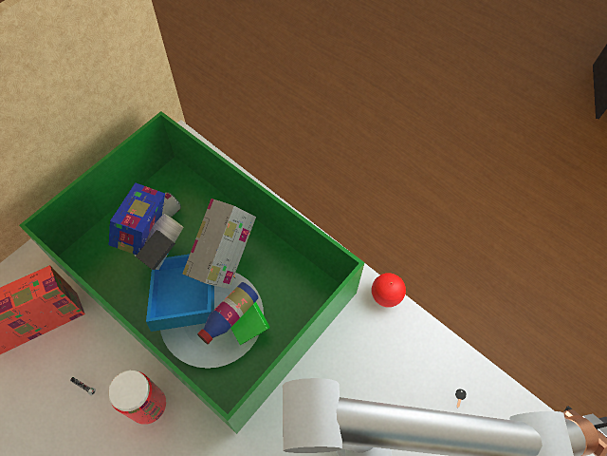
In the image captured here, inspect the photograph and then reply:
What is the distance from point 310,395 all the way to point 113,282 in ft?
2.201

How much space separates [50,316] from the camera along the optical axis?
3.790 ft

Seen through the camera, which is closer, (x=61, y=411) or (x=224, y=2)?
(x=61, y=411)

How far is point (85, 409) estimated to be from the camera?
3.694 feet

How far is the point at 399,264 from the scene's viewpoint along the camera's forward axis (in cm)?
197.5

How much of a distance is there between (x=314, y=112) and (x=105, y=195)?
1203 mm

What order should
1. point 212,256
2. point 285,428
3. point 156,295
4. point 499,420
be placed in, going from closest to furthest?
point 285,428 → point 499,420 → point 212,256 → point 156,295

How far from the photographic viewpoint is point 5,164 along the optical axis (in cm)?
111.5

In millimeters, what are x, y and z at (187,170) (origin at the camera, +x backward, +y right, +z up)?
(-1402, -299, 148)

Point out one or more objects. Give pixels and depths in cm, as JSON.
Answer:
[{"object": "bottle", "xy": [229, 312], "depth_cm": 108.5}, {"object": "jar", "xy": [137, 397], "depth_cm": 99.1}]

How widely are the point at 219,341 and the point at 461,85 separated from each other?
67.33 inches

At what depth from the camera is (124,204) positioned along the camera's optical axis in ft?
3.722

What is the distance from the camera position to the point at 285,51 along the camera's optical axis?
245.9 cm

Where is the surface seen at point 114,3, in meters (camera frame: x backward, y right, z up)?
(-1.080, -0.375, 0.445)

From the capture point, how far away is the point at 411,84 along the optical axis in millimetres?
2379

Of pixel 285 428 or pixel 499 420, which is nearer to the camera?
pixel 285 428

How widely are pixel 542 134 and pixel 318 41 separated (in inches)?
41.68

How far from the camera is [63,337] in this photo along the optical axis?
1.196m
